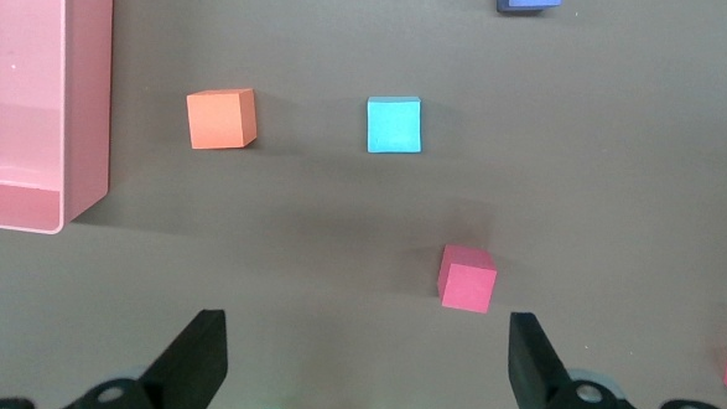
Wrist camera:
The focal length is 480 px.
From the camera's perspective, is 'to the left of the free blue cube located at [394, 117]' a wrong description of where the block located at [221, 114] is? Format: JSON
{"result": "no"}
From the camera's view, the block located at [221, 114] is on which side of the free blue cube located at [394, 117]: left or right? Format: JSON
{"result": "left"}
